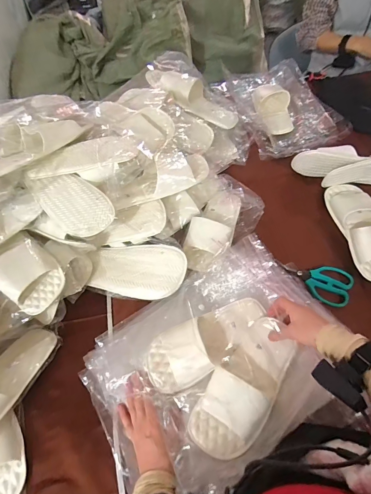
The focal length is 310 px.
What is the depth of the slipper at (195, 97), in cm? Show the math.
Edge pixels: (153, 69), (233, 128)
Physical size parallel to the image plane: about 26.4 cm
Apparent size = sqrt((233 - 153)^2 + (128 - 69)^2) = 99 px
Distance = focal length * physical size / apparent size = 310 * 26.4 / 99 = 82.7 cm
